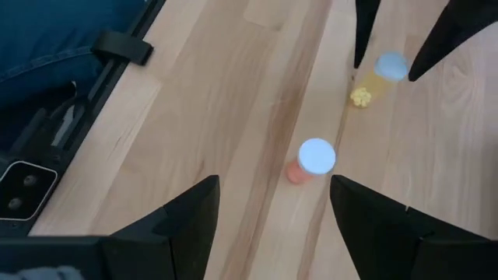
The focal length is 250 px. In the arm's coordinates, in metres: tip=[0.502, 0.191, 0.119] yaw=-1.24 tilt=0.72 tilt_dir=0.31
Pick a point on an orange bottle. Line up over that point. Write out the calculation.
Orange bottle: at (310, 162)
Going straight down, the gripper lands at: (258, 209)
Gap right in the image ~ 0.032 m
Gap up in the image ~ 0.027 m
Image right, in the arm's axes = (cos(yaw), sin(yaw)) = (cos(-1.24), sin(-1.24)) = (0.325, -0.946)
Image up, in the arm's axes = (-sin(yaw), cos(yaw)) = (0.946, 0.325)
Move = gap right * image right + gap up * image up = 0.032 * (0.325, -0.946) + 0.027 * (0.946, 0.325) = (0.036, -0.021) m
Target = tip + move = (0.502, 0.191) + (0.036, -0.021) = (0.538, 0.170) m
Length of the move = sqrt(0.036**2 + (-0.021)**2) = 0.042 m
Lined up before moving (within 0.02 m)? 0.042 >= 0.02, so no
